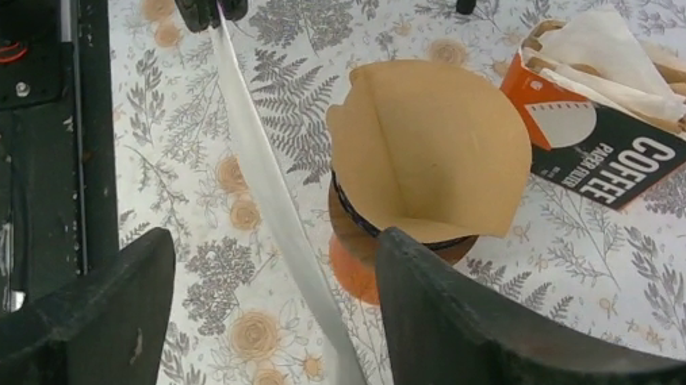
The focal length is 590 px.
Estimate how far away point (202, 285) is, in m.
0.505
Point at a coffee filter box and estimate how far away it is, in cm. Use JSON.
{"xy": [619, 142], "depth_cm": 43.2}
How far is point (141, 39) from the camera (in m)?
0.611
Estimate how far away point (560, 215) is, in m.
0.512
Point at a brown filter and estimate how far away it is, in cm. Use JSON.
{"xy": [429, 142], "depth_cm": 34.9}
